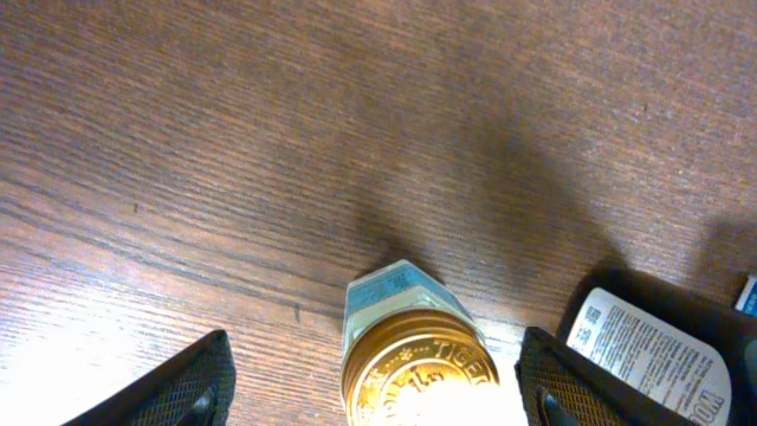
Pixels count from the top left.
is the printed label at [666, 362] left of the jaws No.
